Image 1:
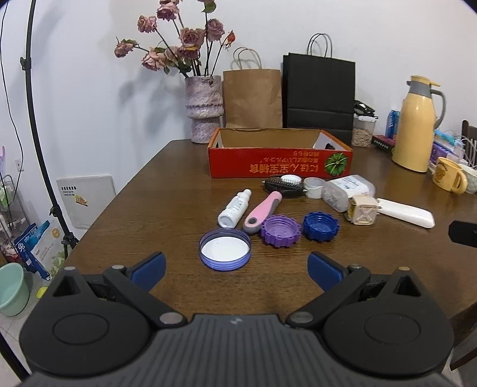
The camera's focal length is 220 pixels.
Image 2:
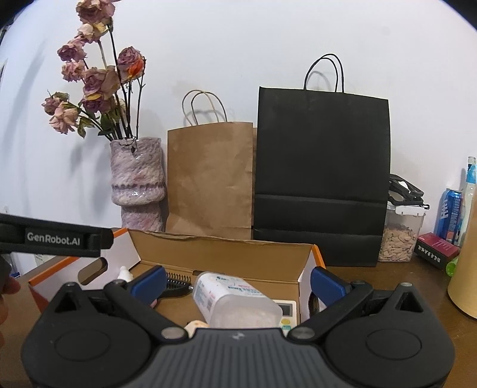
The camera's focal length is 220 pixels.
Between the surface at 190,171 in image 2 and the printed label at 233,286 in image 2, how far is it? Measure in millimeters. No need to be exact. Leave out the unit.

312

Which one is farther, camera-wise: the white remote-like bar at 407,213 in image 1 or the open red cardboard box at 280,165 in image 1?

open red cardboard box

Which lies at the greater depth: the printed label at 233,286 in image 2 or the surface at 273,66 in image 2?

surface at 273,66 in image 2

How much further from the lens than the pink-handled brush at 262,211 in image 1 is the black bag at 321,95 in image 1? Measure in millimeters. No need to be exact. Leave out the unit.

330

